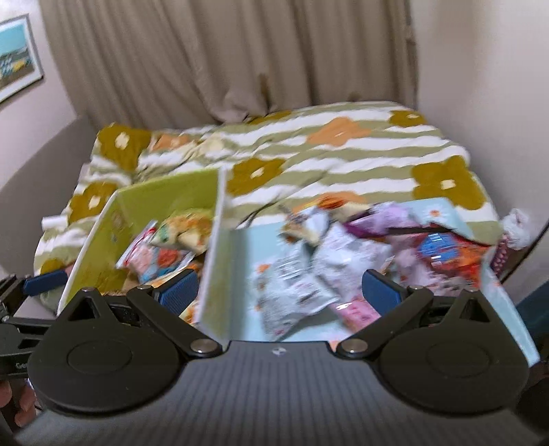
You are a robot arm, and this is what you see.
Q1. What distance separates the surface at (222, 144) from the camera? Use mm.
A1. 1143

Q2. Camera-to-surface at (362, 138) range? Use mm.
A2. 978

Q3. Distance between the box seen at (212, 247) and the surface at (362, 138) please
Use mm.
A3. 868

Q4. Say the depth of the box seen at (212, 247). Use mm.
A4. 308

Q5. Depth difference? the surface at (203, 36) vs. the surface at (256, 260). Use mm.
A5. 618

